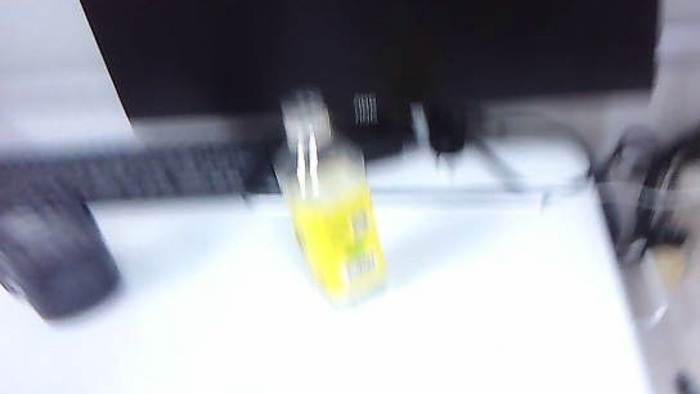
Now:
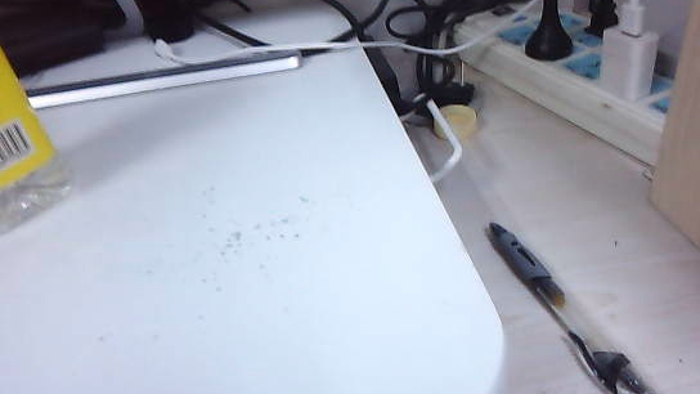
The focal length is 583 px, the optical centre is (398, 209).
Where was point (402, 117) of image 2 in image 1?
[621, 259]
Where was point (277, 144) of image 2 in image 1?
[523, 279]
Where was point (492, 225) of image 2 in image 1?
[679, 378]
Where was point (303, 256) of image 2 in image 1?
[537, 384]
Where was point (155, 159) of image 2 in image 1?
[438, 272]
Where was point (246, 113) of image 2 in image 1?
[501, 243]
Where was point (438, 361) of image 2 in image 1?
out of view
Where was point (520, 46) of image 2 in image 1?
out of view
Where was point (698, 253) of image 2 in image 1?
out of view
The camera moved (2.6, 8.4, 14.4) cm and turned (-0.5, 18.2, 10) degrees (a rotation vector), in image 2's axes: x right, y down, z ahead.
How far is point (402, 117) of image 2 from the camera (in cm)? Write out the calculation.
Same point in image 1: (621, 259)
Lens distortion: small
With the camera's turn undone = (621, 259) rotated by (0.5, -18.2, -10) degrees = (431, 229)
Shift in y = 229 - 117 = 112 px
Pixels from centre = 229 - 209 = 20 px
Depth = (focal length * move down - pixels from centre * move ahead) / shift = (583 * 8.4 - 20 * 14.4) / 112 = (4897.2 - 288) / 112 = 4609.2 / 112 = 41.2 cm
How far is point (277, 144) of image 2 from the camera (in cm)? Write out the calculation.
Same point in image 1: (523, 279)
Lens distortion: small
With the camera's turn undone = (523, 279) rotated by (0.5, -18.2, -10) degrees = (346, 266)
Shift in y = 266 - 144 = 122 px
Pixels from centre = 266 - 209 = 57 px
Depth = (focal length * move down - pixels from centre * move ahead) / shift = (583 * 8.4 - 57 * 14.4) / 122 = (4897.2 - 820.8) / 122 = 4076.4 / 122 = 33.4 cm
